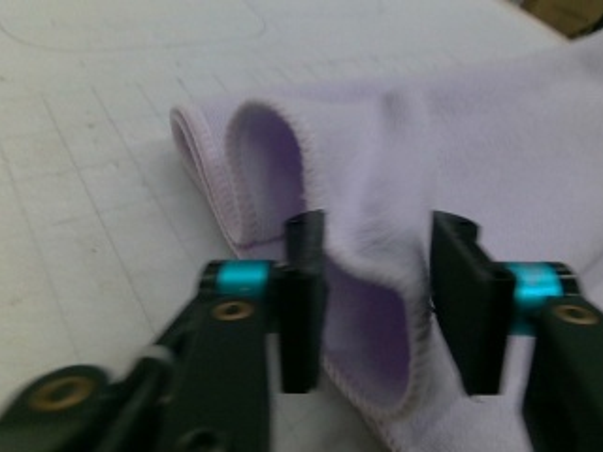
Seen from the camera, which is farther off, the spot at pixel (332, 155) or the spot at pixel (545, 232)? -> The spot at pixel (545, 232) is deeper.
Seen from the camera, which is farther off, the spot at pixel (415, 25) or the spot at pixel (558, 29)? -> The spot at pixel (558, 29) is deeper.
Seen from the camera, which is farther off, the spot at pixel (0, 72) or the spot at pixel (360, 155)? -> The spot at pixel (0, 72) is deeper.
Distance, the spot at pixel (360, 155) to the spot at pixel (102, 264)? -> ~9.1cm
What distance is the spot at pixel (102, 264) from the camera at? -> Its depth is about 13.7cm.
Using depth, how far is the spot at pixel (0, 72) from the spot at pixel (558, 29)? -> Close to 291.1cm.
